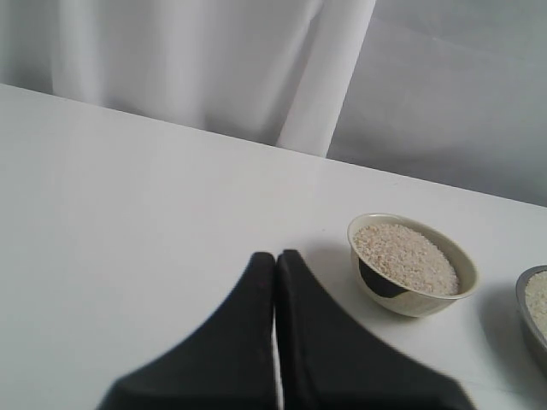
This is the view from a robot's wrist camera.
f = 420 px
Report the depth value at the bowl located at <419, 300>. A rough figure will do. 0.36 m from the camera.
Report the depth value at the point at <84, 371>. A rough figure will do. 0.29 m from the camera.
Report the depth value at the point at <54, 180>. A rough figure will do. 0.47 m from the camera.
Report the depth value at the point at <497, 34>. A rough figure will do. 0.62 m from the camera.
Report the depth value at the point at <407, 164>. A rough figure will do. 0.73 m from the camera.
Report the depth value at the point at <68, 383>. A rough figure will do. 0.28 m from the camera.
